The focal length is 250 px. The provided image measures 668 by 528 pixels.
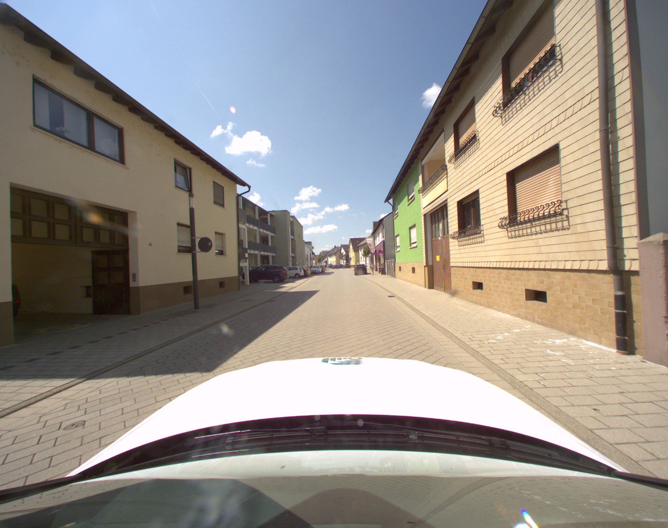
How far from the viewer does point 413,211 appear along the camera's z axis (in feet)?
51.1

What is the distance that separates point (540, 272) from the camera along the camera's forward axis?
5.34 metres

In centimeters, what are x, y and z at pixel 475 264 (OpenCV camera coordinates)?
(436, 5, 799)

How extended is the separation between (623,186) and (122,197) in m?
12.4

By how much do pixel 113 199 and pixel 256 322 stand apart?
626cm

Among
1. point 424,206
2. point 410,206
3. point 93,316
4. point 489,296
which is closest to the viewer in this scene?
point 489,296

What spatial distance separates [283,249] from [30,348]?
3460cm

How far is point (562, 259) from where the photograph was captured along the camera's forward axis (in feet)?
15.3

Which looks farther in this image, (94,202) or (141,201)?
(141,201)

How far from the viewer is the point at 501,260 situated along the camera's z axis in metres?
6.60

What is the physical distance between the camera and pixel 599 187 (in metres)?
3.80

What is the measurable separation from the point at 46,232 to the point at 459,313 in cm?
1126

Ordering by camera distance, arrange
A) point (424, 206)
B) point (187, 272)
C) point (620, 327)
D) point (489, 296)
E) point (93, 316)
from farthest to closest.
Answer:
point (424, 206) → point (187, 272) → point (93, 316) → point (489, 296) → point (620, 327)

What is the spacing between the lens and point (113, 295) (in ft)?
29.5

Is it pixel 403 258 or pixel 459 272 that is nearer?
pixel 459 272

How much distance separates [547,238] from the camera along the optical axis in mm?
5026

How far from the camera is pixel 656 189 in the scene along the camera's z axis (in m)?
3.48

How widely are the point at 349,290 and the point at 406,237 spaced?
6.11 meters

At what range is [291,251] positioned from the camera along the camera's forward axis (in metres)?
41.8

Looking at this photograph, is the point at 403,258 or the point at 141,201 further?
the point at 403,258

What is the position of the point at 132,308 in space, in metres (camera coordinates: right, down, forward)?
(-7.35, 1.62, 8.90)

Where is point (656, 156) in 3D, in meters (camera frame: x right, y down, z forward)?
(4.42, -1.46, 3.48)

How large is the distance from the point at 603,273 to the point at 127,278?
12.8 metres
